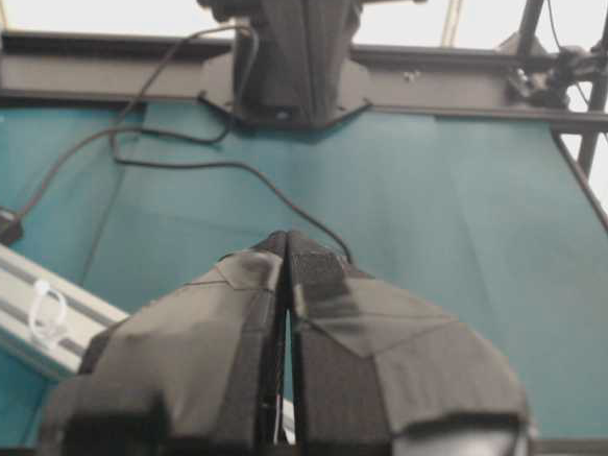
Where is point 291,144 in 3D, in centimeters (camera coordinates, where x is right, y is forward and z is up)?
(-1.4, 72.0, 9.1)

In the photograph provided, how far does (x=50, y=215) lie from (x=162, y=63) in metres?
0.305

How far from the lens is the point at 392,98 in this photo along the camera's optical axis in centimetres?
81.9

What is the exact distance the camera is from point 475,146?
741mm

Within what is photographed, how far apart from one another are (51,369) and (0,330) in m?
0.051

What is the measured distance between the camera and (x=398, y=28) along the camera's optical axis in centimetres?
149.0

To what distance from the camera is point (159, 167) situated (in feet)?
2.211

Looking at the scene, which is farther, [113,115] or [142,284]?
[113,115]

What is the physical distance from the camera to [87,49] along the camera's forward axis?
880 mm

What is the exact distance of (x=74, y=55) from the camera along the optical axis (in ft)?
2.833

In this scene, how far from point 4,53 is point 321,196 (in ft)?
1.637

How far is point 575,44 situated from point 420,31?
0.684 m

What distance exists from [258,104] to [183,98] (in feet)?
0.328

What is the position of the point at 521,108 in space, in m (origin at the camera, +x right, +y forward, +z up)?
(0.268, 0.816, 0.147)

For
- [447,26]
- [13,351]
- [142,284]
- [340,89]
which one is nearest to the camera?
[13,351]

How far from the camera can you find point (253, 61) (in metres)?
0.726

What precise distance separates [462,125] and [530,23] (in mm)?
228

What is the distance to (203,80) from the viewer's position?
2.629 ft

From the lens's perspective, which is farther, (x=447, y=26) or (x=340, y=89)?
(x=447, y=26)

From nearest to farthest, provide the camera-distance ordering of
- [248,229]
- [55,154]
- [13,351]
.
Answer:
[13,351]
[248,229]
[55,154]

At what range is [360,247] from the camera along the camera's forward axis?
594 millimetres

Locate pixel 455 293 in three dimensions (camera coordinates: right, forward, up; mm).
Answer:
(126, 555, -55)
